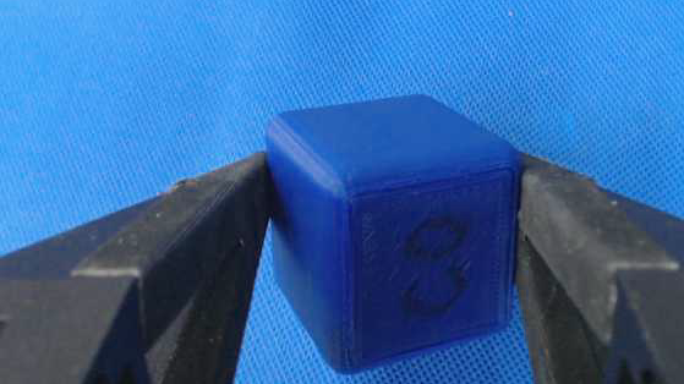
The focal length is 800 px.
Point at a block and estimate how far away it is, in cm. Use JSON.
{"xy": [398, 193], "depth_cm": 12.4}
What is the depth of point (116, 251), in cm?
9.9
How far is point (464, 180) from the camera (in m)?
0.129
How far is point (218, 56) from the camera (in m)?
0.202
